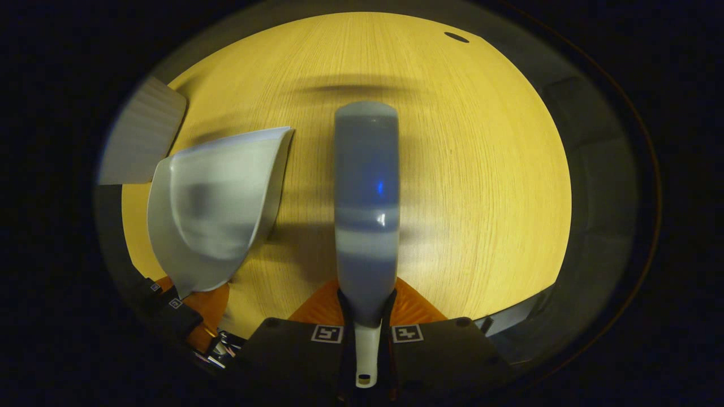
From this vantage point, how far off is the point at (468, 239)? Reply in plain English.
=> The point at (468, 239) sits 5.8 in from the camera.
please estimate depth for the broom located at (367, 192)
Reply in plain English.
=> Seen from the camera, the broom located at (367, 192) lies at a depth of 3.4 in.
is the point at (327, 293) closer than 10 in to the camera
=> Yes
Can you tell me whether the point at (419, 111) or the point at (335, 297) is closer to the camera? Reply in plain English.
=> Between the point at (335, 297) and the point at (419, 111), the nearer to the camera turns out to be the point at (335, 297).
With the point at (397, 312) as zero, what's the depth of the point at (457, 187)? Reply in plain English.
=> The distance from the camera to the point at (457, 187) exceeds that to the point at (397, 312) by 2.3 in.
